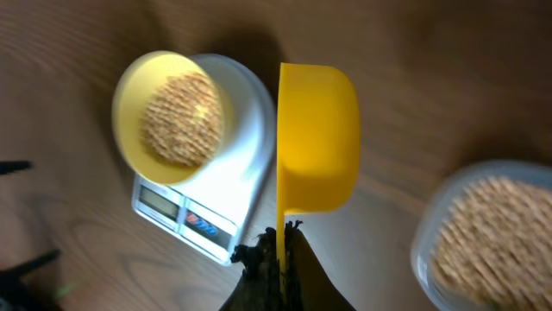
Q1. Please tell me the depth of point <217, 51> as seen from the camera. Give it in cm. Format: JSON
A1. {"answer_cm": 32}

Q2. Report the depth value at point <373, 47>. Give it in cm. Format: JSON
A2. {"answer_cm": 26}

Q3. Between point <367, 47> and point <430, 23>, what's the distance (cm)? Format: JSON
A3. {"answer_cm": 6}

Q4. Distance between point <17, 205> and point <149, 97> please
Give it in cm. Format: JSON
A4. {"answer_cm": 39}

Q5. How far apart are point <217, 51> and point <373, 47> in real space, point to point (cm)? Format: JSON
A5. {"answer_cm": 17}

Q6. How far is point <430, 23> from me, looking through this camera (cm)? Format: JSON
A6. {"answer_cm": 25}

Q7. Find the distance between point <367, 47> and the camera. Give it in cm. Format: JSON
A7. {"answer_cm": 27}

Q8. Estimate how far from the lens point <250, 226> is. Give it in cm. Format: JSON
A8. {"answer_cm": 33}

